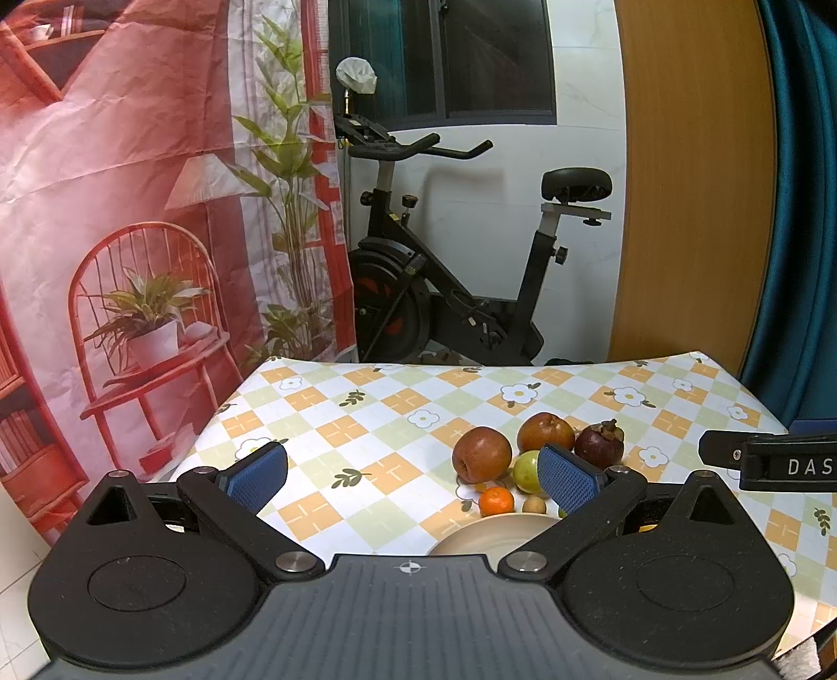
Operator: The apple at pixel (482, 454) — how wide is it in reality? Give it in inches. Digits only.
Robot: 2.5
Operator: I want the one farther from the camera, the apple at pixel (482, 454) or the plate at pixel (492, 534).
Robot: apple
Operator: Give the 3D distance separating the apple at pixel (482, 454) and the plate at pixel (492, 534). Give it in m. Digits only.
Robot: 0.086
